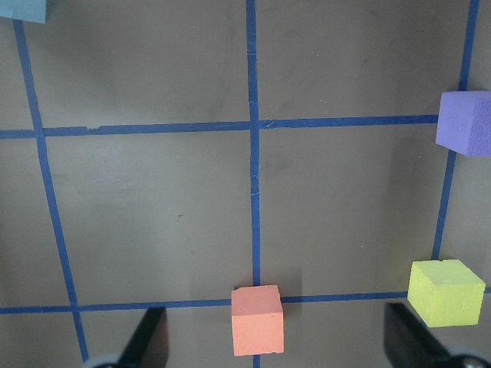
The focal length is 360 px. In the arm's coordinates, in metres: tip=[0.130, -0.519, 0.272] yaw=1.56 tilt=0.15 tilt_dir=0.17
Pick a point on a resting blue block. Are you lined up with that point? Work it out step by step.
Resting blue block: at (26, 11)
Spot straight below the gripper: (251, 174)
Error right in the picture: about -0.211 m
Error up in the picture: about 0.175 m
Picture right, in the arm's axes = (cos(yaw), sin(yaw)) = (cos(1.56), sin(1.56)) = (0.011, 1.000)
Picture up, in the arm's axes = (-sin(yaw), cos(yaw)) = (-1.000, 0.011)
Move = error right * picture right + error up * picture up = -0.211 * (0.011, 1.000) + 0.175 * (-1.000, 0.011) = (-0.177, -0.209) m
Goal = tip + move = (0.130, -0.519) + (-0.177, -0.209) = (-0.047, -0.728) m
Length of the move = sqrt((-0.177)^2 + (-0.209)^2) = 0.274 m
Lined up (within 0.02 m)? 0.274 >= 0.02, so no
